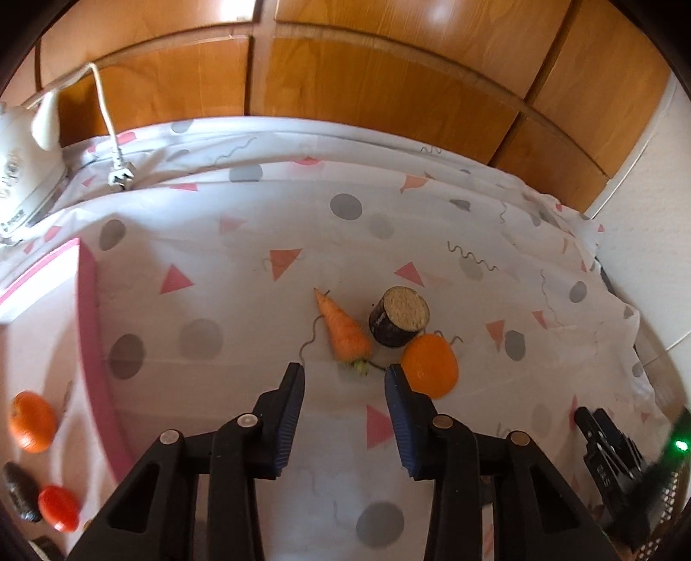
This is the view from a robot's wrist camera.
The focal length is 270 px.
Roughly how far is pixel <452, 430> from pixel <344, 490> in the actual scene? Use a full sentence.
The direct distance between pixel <452, 430> and pixel <344, 490> works out to 9.5 cm.
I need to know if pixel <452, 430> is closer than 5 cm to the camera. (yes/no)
No
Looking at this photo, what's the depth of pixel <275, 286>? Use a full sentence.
The range from the camera to pixel <275, 286> is 18.2 cm.
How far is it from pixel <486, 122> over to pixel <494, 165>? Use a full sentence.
A string stretched from pixel <486, 122> to pixel <494, 165> would measure 9.2 cm.
